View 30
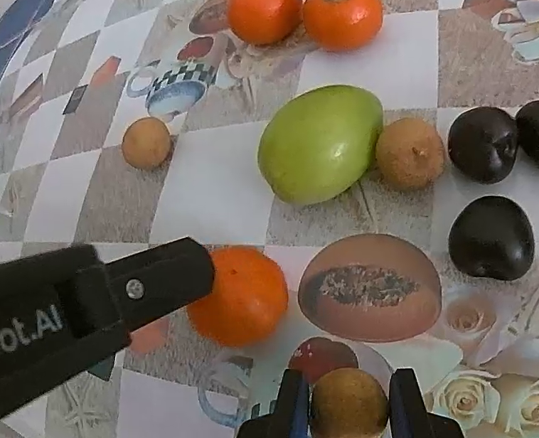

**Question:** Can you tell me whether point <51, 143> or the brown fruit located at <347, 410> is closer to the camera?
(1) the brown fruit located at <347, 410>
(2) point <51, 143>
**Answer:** 1

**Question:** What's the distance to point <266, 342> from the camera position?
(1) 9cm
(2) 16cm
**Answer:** 2

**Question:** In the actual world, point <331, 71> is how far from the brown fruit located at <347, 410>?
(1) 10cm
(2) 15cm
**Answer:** 2

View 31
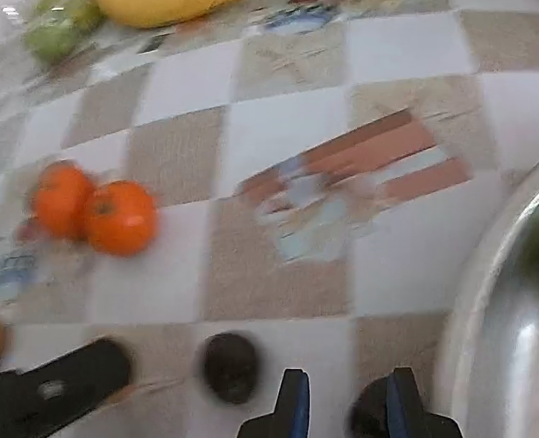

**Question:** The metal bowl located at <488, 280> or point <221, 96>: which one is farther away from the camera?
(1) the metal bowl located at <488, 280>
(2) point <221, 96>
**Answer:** 2

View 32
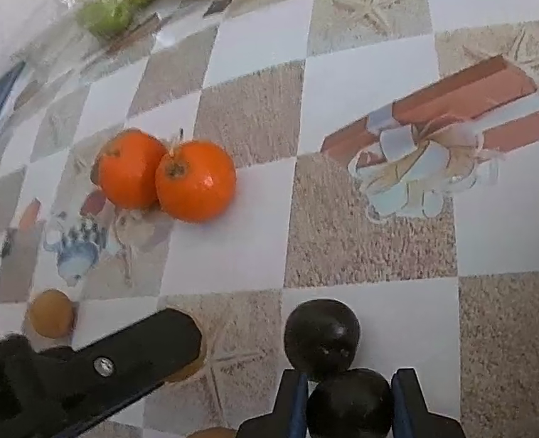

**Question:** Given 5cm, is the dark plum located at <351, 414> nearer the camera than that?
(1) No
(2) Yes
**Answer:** 1

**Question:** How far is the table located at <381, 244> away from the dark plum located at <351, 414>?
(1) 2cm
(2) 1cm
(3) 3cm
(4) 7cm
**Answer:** 4

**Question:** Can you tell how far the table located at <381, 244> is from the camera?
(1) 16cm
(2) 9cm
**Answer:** 1

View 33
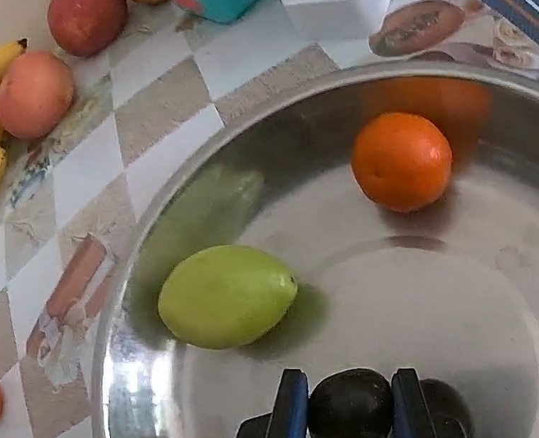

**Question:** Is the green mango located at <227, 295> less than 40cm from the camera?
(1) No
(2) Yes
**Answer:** 2

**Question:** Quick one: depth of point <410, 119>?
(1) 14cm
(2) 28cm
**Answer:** 1

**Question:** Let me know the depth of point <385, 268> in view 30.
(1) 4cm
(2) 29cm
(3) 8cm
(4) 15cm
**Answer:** 4

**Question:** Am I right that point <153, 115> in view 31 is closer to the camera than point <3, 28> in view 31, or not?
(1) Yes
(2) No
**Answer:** 1

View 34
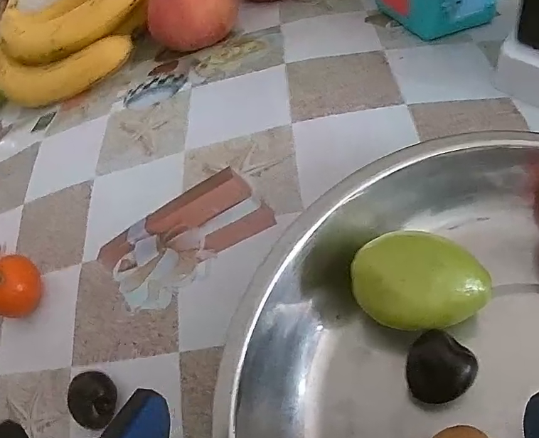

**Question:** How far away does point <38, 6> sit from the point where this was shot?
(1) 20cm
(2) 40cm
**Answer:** 2

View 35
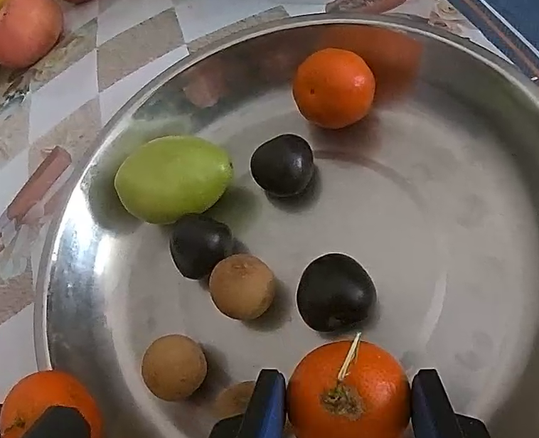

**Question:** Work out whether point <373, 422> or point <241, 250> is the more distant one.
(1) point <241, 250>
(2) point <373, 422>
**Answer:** 1

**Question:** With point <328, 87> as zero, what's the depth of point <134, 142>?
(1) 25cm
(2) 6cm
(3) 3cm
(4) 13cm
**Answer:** 3

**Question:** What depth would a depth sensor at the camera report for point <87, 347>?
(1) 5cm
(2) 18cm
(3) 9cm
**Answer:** 2

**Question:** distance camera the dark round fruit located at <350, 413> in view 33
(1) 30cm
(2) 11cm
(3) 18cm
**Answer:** 2

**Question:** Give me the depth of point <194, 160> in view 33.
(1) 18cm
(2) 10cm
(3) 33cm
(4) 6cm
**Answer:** 1

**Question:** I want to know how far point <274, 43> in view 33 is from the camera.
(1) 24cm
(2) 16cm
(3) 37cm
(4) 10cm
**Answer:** 1

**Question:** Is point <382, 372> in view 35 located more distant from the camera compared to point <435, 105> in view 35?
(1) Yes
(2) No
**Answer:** 2

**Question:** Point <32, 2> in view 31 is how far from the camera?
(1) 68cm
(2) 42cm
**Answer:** 2

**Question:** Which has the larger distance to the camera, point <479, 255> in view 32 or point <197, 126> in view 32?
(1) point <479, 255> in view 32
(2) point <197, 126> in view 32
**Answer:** 2

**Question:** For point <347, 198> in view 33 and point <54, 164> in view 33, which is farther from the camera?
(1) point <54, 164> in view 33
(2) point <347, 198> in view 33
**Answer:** 1

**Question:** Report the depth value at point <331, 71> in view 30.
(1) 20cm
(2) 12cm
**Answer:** 1

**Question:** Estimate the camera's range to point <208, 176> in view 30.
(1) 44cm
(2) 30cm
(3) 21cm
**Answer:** 3

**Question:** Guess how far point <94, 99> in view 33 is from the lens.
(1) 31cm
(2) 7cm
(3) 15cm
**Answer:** 1

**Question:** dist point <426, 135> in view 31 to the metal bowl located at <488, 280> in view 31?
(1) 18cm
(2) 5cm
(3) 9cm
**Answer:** 3

